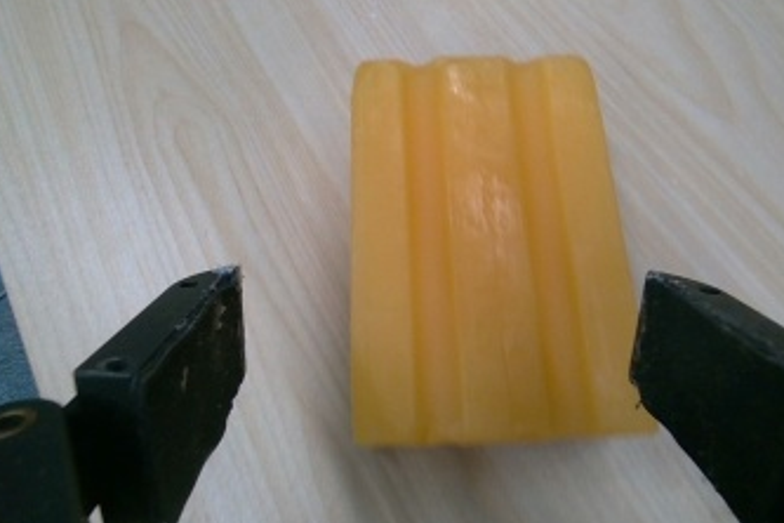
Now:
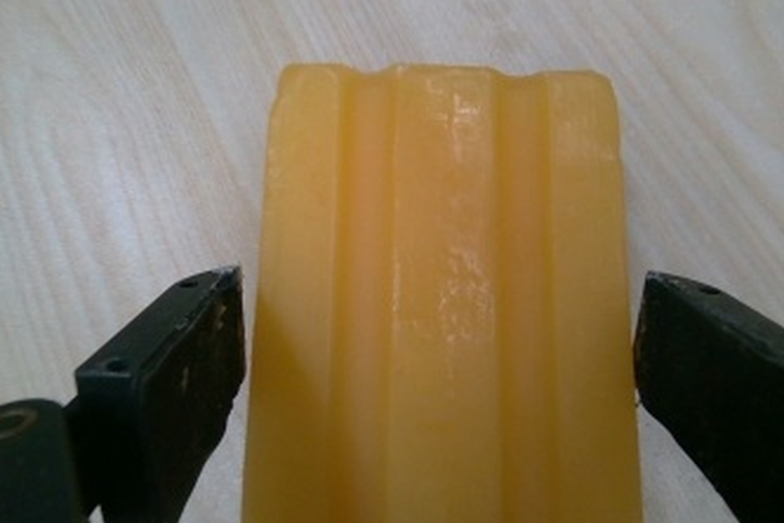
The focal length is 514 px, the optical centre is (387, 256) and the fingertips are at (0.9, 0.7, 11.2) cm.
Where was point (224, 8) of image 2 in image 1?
[298, 42]
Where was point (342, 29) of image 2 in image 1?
[386, 52]
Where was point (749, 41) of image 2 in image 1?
[688, 45]
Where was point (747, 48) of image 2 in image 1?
[687, 50]
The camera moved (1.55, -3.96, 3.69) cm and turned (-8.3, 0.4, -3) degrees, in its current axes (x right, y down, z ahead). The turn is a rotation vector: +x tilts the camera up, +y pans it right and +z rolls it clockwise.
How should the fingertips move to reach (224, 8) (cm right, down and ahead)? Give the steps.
Same point in image 1: (298, 42)
Lens distortion: small
Corrected for the turn = (298, 42) rotated by (8.3, -0.4, 3) degrees = (302, -57)
Shift in x = 302 - 224 = 78 px
Pixels from centre = 302 - 387 = -85 px
Depth = (focal length * move right - pixels from centre * move ahead) / shift = (514 * 1.55 - (-85) * 3.69) / 78 = (796.7 - (-313.65)) / 78 = 1110.35 / 78 = 14.2 cm
Right of the camera = (x - centre x) * depth / focal length = (224 - 387) * 14.2 / 514 = -4.5 cm
Down from the camera = (y - centre y) * depth / focal length = (8 - 256) * 14.2 / 514 = -6.9 cm
From the fingertips = (right, down, depth) - fingertips = (-4.5, -6.9, 14.2) - (0.9, 0.7, 11.2) = (-5.4, -7.6, 3.0) cm
Between the fingers? no
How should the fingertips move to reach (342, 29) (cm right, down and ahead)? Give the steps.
Same point in image 1: (386, 52)
Lens distortion: small
Corrected for the turn = (386, 52) rotated by (8.3, -0.4, 3) degrees = (396, -40)
Shift in y = -40 - 29 = -69 px
Pixels from centre = -40 - 256 = -296 px
Depth = (focal length * move down - pixels from centre * move ahead) / shift = (514 * (-3.96) - (-296) * 3.69) / (-69) = (-2035.44 - (-1092.24)) / (-69) = -943.2 / (-69) = 13.7 cm
Right of the camera = (x - centre x) * depth / focal length = (342 - 387) * 13.7 / 514 = -1.2 cm
Down from the camera = (y - centre y) * depth / focal length = (29 - 256) * 13.7 / 514 = -6.1 cm
From the fingertips = (right, down, depth) - fingertips = (-1.2, -6.1, 13.7) - (0.9, 0.7, 11.2) = (-2.1, -6.8, 2.5) cm
Between the fingers? no
